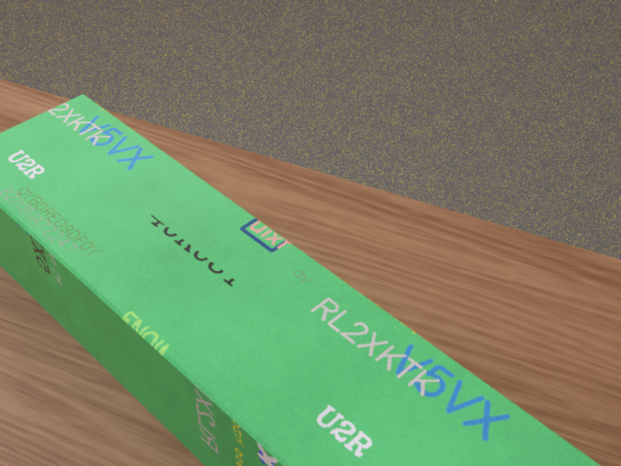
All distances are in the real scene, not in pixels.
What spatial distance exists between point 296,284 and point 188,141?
0.394ft

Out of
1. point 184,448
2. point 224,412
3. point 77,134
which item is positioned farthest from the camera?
point 77,134

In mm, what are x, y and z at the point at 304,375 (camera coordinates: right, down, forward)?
(-1, 33, 201)

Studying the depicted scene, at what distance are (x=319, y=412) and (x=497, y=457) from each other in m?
0.040

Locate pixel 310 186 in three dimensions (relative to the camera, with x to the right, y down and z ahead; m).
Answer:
(0.000, -0.017, 0.306)

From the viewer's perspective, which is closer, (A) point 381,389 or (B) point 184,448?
(A) point 381,389

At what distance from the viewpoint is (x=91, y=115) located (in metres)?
0.274

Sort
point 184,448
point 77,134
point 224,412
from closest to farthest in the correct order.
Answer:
point 224,412, point 184,448, point 77,134

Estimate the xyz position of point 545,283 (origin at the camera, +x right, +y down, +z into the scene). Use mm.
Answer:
(74, 16, 273)

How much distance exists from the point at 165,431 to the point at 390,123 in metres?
1.510

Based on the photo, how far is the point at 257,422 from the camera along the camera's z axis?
19.1 centimetres

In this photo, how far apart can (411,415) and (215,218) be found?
8.1 centimetres

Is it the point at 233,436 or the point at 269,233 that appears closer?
the point at 233,436

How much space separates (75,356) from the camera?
250 millimetres

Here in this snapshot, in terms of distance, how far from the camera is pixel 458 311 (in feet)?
0.866

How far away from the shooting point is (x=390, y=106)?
174.9 cm

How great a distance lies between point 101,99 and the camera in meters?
1.758

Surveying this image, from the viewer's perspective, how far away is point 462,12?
2.027 m

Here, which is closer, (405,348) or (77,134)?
(405,348)

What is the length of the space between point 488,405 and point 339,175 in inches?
55.18

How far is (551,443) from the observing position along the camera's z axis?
0.188m

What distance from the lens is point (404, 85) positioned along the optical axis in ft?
5.920
